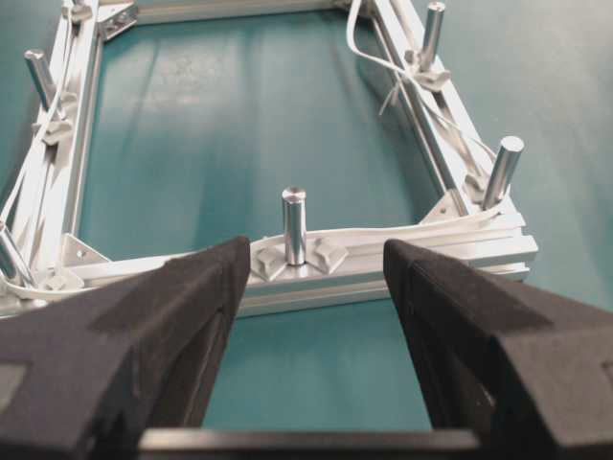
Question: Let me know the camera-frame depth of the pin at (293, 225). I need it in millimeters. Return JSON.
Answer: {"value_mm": 323}

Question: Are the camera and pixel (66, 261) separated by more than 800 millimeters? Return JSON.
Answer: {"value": false}

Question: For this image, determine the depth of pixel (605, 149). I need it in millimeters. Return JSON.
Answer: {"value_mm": 453}

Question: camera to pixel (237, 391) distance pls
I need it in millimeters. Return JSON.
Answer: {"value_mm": 328}

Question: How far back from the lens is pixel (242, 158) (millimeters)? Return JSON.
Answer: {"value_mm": 451}

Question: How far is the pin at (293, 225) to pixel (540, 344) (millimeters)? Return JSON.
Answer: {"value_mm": 248}

